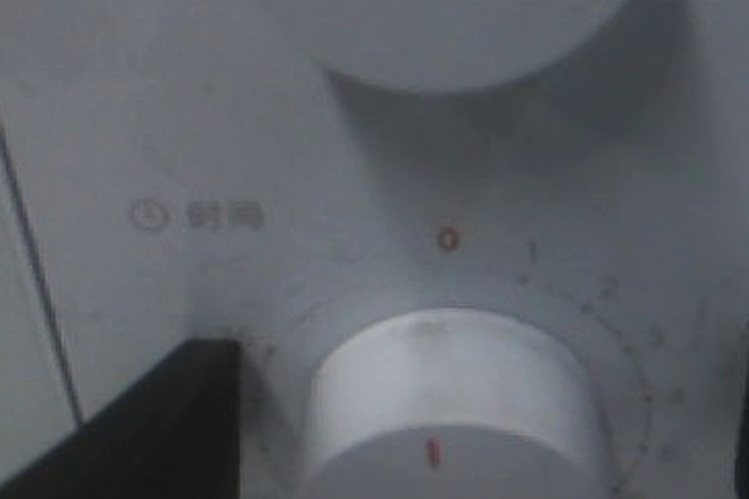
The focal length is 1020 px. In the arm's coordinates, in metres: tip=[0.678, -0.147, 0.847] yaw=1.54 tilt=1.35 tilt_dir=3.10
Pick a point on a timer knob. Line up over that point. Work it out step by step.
Timer knob: pixel (438, 463)
Where the gripper would land: (492, 409)
Error right in the picture: about -0.006 m
Error up in the picture: about -0.013 m
Picture right, in the arm's axes = (cos(yaw), sin(yaw)) = (cos(1.54), sin(1.54)) = (0.031, 1.000)
Picture up, in the arm's axes = (-sin(yaw), cos(yaw)) = (-1.000, 0.031)
Move = error right * picture right + error up * picture up = -0.006 * (0.031, 1.000) + (-0.013) * (-1.000, 0.031) = (0.013, -0.006) m
New position = tip + move = (0.678, -0.147) + (0.013, -0.006) = (0.691, -0.153) m
Length of the move = sqrt(0.013^2 + (-0.006)^2) = 0.014 m
Lined up before moving (within 0.02 m)? 0.014 < 0.02, so yes
